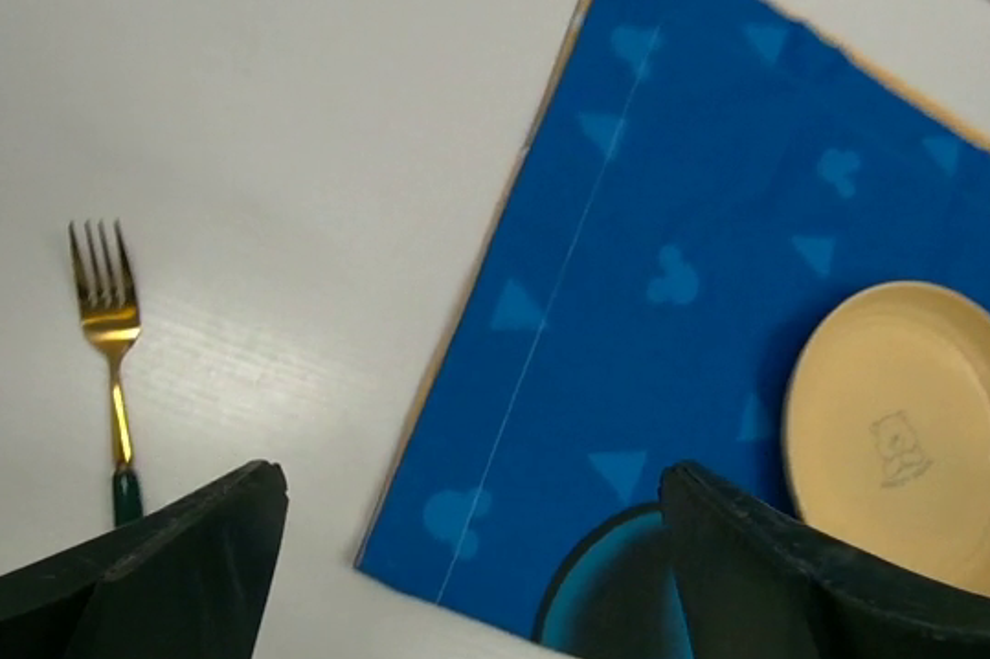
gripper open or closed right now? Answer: Open
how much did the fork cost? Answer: Can't tell the fork's price from a photo.
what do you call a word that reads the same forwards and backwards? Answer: It's called a palindrome.
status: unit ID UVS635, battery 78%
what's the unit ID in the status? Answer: The unit ID is UVS635.
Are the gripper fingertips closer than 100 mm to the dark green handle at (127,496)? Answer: nope
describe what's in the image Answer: A wrist camera view of a white surface with a gold fork on the left, a blue patterned cloth, and a round cream dish with a small animal drawing on the right.
